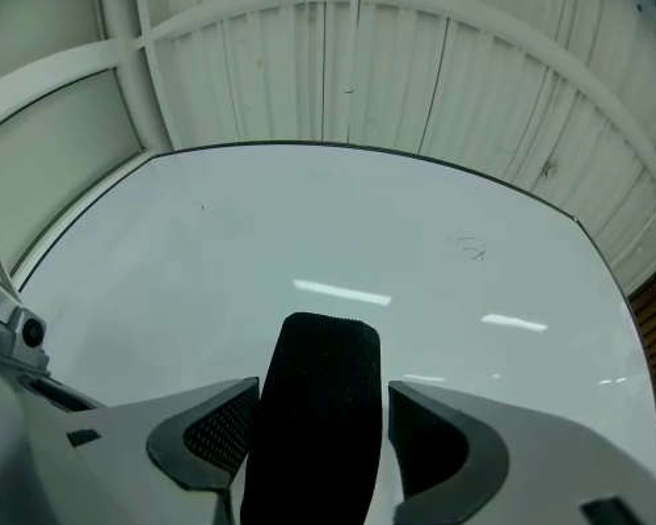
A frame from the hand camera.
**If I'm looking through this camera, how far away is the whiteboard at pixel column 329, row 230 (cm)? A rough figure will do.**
20

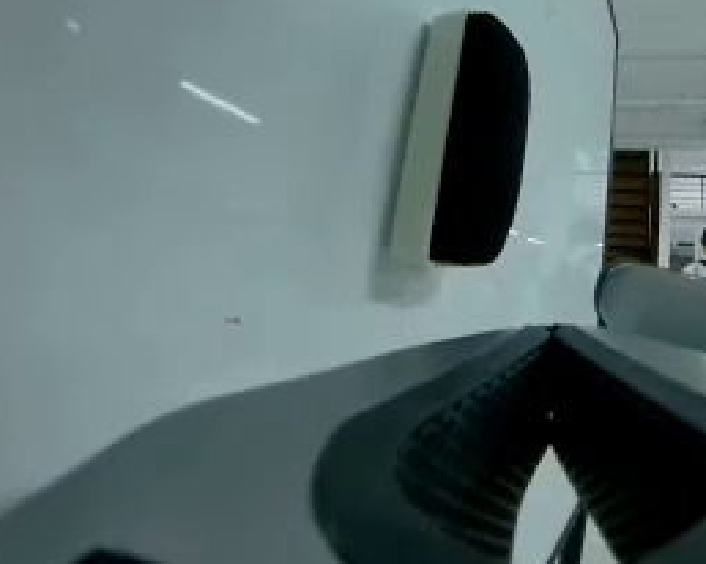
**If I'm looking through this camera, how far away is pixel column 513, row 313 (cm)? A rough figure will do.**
31

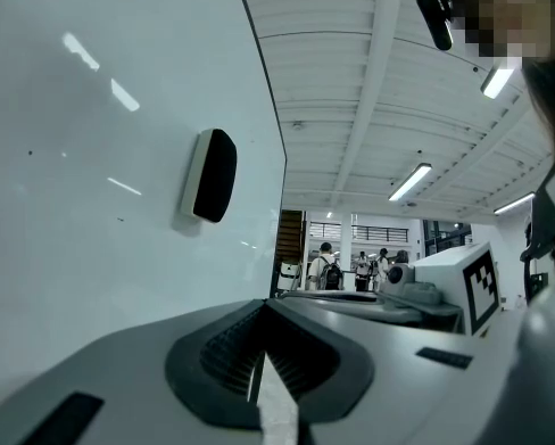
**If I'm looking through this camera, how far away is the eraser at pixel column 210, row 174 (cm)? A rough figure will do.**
19

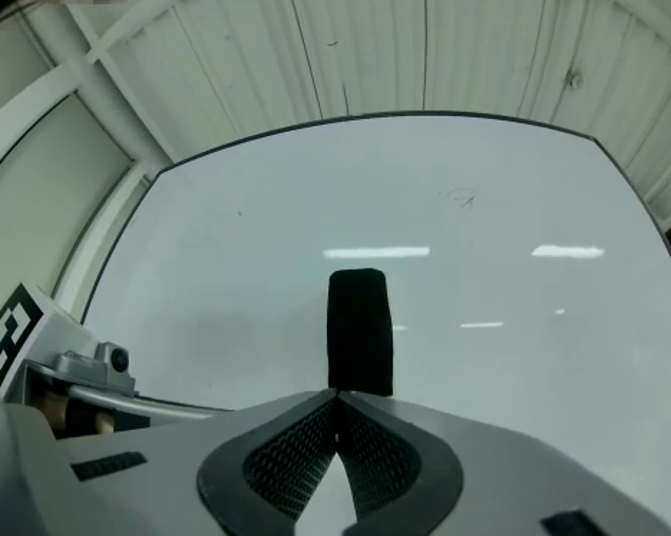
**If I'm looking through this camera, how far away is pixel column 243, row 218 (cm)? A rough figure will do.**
31

